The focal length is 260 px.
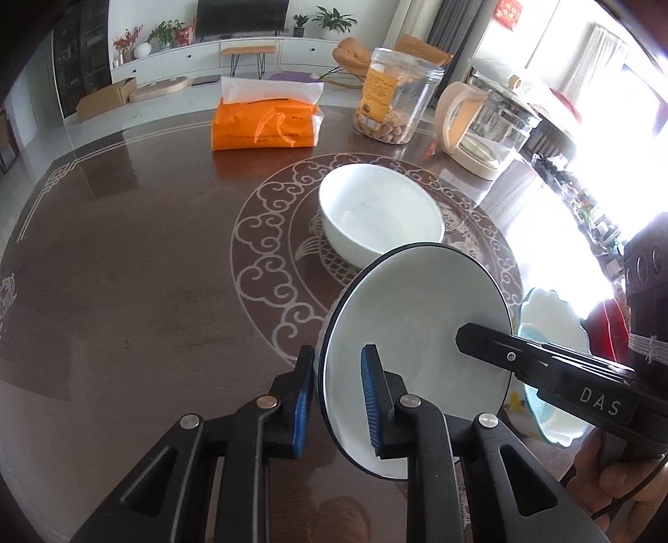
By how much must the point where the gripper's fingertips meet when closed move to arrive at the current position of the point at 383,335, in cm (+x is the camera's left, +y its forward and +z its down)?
(-2.4, 0.0, -1.0)

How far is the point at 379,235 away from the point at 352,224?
28 millimetres

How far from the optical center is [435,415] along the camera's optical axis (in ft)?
0.224

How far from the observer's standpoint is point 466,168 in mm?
396

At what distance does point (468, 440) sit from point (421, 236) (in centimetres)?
18.9

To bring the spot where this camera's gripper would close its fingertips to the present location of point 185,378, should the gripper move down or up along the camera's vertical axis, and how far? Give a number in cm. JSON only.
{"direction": "down", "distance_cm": 3.2}

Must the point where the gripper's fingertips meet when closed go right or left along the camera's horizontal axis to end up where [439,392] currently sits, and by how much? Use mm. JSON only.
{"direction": "right", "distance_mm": 60}

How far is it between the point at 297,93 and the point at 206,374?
327 mm

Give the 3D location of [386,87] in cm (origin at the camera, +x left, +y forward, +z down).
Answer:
(-6.9, 28.0, -28.6)

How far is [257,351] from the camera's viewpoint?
0.181 meters

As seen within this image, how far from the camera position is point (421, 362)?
5.44 inches

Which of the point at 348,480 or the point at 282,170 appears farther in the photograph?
the point at 282,170

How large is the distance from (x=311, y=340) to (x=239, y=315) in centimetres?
6.1

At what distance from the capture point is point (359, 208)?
9.45 inches

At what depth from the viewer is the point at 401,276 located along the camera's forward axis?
0.126 metres

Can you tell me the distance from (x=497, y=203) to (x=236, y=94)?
0.443 m

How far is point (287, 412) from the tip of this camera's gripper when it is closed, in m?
0.057

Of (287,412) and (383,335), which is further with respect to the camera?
(383,335)

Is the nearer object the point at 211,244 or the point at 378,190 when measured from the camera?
the point at 211,244

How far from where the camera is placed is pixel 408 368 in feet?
0.447

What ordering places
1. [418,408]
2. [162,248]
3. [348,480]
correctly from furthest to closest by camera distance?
[162,248] > [348,480] > [418,408]

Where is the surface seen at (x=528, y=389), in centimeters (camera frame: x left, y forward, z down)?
(-15.6, 15.5, 8.3)

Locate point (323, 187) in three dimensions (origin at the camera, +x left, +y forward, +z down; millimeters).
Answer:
(12, 196, -80)

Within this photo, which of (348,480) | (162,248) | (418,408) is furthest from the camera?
(162,248)

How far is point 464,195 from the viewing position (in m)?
0.348

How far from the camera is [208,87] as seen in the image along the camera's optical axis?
4.701ft

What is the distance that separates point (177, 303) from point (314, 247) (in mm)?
132
